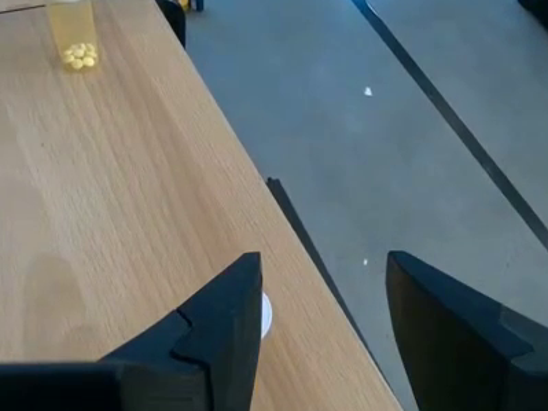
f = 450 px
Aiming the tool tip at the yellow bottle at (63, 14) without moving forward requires 5 in left and 2 in up.
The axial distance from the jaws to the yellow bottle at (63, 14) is 6 in.
